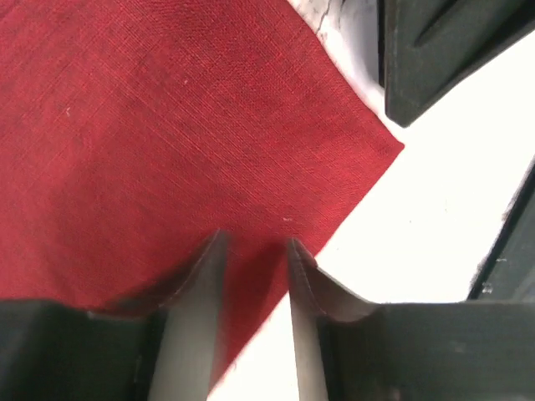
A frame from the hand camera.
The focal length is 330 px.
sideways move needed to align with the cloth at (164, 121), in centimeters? 3.6cm to the left
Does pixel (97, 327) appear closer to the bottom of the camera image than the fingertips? yes
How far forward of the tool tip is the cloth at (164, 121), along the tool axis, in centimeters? 2.8cm
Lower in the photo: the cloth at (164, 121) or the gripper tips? the gripper tips
